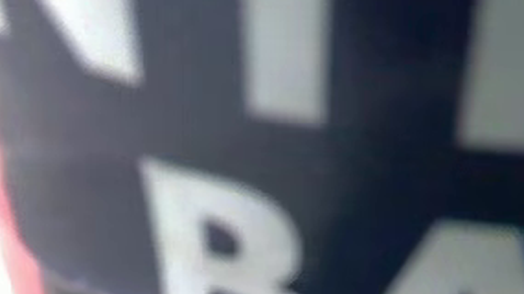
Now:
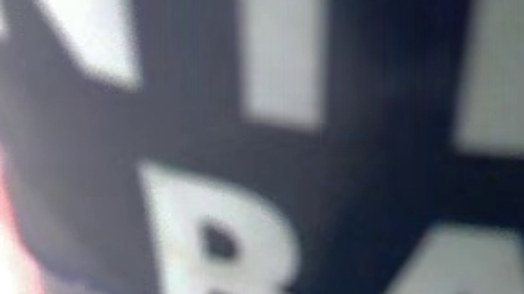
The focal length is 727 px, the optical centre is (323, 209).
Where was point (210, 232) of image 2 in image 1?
moved
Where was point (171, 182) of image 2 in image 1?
moved
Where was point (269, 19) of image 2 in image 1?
moved
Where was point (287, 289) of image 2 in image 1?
moved
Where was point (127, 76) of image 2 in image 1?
moved
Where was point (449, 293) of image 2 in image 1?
moved
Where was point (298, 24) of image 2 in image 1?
moved
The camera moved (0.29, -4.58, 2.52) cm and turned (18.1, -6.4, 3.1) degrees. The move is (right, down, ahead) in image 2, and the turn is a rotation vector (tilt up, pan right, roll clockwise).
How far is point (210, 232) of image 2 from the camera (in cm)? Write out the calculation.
Same point in image 1: it moved, so can't triangulate
Depth ≈ 4.3 cm
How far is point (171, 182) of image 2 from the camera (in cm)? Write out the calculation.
Same point in image 1: it moved, so can't triangulate
Depth ≈ 4.3 cm
